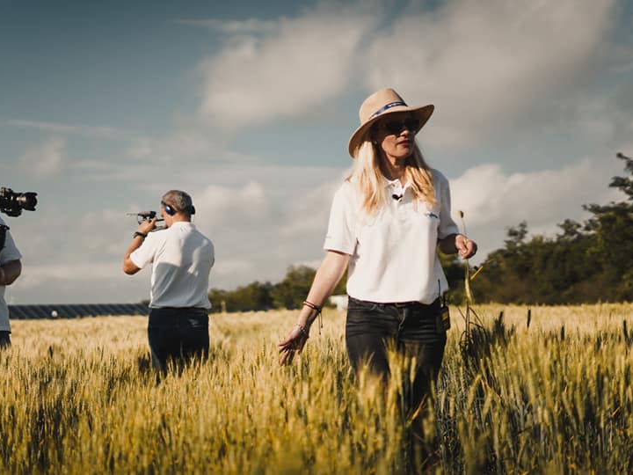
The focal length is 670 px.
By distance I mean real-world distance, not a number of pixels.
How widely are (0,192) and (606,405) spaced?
177 inches

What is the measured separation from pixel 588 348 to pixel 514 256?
6847 cm

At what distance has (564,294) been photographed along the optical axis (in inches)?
2258

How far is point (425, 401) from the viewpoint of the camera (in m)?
3.12

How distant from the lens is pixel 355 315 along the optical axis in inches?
124

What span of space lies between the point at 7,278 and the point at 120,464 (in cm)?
302

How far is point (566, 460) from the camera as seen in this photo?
2.70 m

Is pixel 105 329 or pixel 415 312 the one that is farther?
pixel 105 329

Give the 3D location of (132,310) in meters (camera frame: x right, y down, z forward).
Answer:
(-15.96, 6.36, 57.22)

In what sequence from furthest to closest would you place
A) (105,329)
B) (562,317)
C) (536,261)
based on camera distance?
(536,261) > (105,329) > (562,317)

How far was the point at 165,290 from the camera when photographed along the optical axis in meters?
5.39

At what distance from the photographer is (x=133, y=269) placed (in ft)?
18.4

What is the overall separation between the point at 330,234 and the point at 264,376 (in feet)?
2.52

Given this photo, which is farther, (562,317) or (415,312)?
(562,317)

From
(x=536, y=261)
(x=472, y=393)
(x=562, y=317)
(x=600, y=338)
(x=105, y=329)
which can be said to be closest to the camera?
(x=472, y=393)

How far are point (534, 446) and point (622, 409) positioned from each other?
0.55 meters

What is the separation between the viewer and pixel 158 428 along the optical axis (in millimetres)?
2533

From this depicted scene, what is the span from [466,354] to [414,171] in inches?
48.6

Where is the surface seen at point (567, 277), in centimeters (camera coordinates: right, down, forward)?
(2272, 363, 6123)

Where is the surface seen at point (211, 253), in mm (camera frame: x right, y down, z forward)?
(-890, 138, 5612)

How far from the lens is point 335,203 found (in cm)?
327

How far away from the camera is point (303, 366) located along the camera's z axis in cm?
370

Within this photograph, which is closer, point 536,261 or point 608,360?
point 608,360
